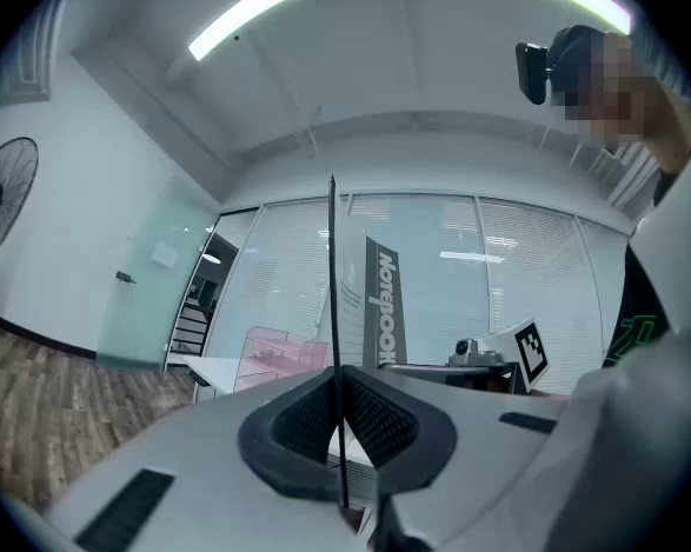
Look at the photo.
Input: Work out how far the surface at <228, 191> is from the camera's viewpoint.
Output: Roughly 2.35 m.
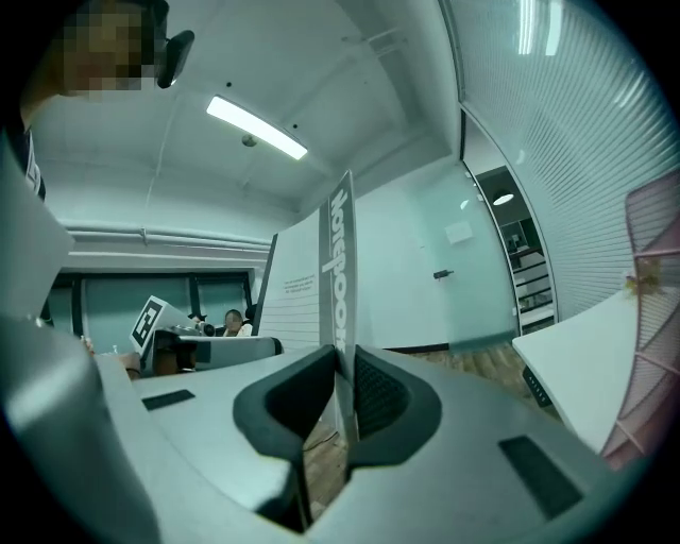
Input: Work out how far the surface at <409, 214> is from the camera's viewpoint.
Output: Roughly 1.98 m.
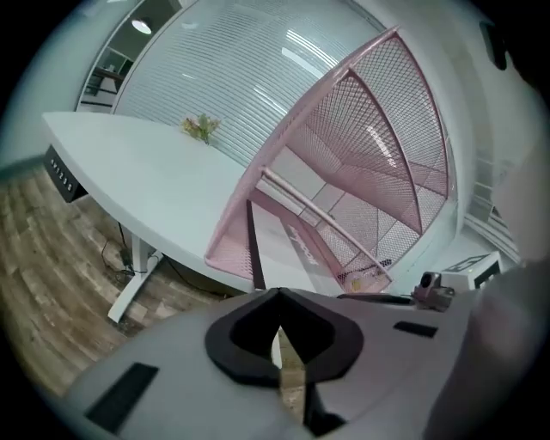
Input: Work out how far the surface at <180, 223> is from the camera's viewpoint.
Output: Roughly 0.10 m.
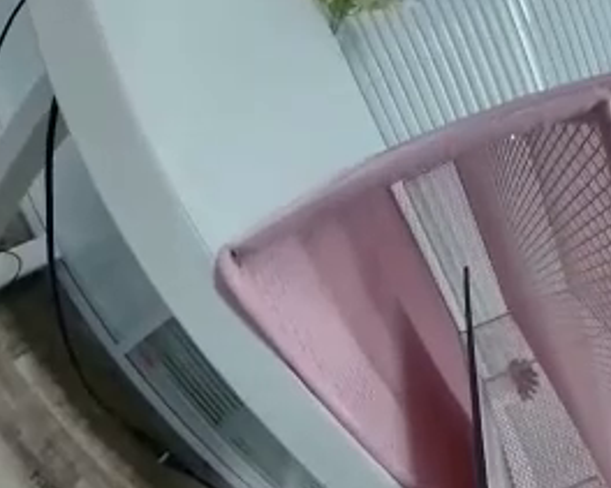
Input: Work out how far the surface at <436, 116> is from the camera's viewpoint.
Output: Roughly 0.62 m.
